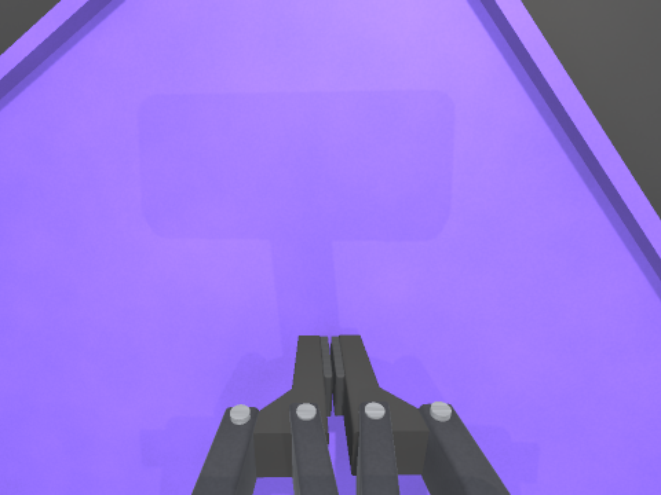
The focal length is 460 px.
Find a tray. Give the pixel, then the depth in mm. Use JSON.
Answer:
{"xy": [260, 220], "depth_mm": 138}

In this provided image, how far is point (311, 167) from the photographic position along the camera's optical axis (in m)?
0.135

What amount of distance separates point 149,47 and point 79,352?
10.0cm

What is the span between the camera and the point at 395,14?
128 mm

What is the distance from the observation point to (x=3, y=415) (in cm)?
15.2

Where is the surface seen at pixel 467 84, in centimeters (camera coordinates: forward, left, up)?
(13.0, -3.8, 4.5)

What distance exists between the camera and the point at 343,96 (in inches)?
5.18

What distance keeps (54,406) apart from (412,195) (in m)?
0.138

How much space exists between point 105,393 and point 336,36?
0.443 ft

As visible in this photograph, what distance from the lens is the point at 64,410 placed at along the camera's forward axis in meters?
0.151

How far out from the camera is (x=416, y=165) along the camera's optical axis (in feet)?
0.440

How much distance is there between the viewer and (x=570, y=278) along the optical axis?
5.43 inches

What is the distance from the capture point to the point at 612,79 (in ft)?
0.433

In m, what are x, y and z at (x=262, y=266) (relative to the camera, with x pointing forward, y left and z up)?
(0.140, 0.021, -0.006)

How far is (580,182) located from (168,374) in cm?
13.7
